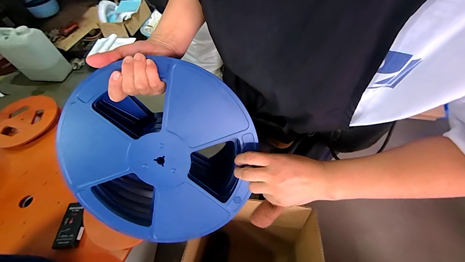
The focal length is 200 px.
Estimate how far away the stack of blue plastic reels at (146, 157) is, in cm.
36.1
